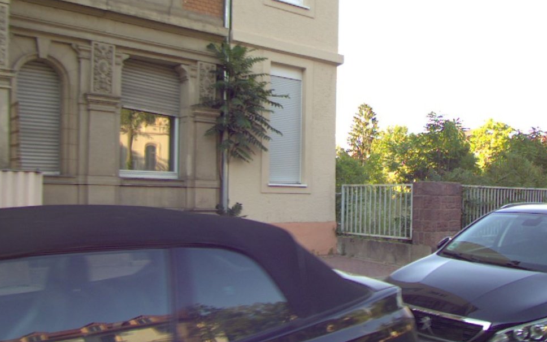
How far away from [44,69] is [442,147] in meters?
30.6

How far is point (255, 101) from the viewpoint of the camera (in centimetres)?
1139

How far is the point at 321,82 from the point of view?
12.5m

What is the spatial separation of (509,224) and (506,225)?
0.13 feet

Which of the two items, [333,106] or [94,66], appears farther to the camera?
[333,106]

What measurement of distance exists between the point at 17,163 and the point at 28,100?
135 cm

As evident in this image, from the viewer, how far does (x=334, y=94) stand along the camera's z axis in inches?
499

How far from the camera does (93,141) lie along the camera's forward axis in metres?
9.54

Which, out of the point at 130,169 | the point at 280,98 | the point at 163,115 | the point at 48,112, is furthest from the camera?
the point at 280,98

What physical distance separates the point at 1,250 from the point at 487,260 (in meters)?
3.86

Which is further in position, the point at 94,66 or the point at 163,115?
the point at 163,115

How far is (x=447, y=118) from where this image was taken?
33294 millimetres

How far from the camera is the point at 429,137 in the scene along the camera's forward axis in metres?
33.8

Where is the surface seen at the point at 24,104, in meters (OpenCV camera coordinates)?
(-4.02, -1.03, 9.36)

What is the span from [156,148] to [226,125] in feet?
4.74

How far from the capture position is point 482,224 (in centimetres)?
549

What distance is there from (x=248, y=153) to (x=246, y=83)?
1390mm

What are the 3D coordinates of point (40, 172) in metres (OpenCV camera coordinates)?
(-3.78, 0.03, 9.36)

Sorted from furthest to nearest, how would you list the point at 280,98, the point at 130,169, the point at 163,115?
the point at 280,98 > the point at 163,115 > the point at 130,169

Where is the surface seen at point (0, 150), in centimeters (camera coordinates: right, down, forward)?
(-419, -30, 887)

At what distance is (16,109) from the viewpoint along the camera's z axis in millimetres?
9286

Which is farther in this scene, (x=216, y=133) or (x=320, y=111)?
(x=320, y=111)

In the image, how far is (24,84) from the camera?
9371mm
